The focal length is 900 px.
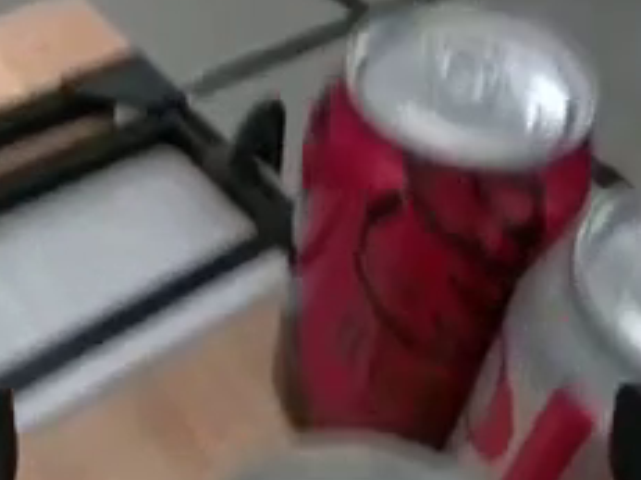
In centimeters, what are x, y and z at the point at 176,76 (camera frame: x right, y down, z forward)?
(-33.4, -37.3, 205.7)

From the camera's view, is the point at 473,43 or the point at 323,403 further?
the point at 323,403

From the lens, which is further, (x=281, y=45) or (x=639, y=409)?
(x=281, y=45)

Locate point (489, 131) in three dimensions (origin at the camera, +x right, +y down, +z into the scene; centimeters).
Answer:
(3.4, -2.2, 18.8)

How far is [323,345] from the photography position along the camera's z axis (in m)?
0.23

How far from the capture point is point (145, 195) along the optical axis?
0.55 meters

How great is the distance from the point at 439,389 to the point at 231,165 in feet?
1.16

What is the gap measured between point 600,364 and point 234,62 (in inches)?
79.32

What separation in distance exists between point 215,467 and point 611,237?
0.457 ft

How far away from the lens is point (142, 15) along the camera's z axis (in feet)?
7.27

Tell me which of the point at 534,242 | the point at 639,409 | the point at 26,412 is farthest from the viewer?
the point at 26,412

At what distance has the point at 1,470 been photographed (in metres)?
0.10

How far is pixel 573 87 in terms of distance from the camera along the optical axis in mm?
199

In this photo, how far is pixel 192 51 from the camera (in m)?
2.13

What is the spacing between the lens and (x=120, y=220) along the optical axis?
536 mm

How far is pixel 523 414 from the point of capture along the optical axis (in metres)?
0.17

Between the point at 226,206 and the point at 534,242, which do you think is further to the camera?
the point at 226,206

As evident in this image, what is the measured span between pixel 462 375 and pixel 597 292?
0.06 meters

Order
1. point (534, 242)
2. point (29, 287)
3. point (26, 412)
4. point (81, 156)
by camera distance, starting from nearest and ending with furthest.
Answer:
point (534, 242) < point (26, 412) < point (29, 287) < point (81, 156)

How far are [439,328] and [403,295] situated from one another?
12mm

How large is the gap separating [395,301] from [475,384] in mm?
33

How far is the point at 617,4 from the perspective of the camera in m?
2.35

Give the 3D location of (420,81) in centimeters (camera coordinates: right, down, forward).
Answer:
(2.1, -3.4, 19.7)
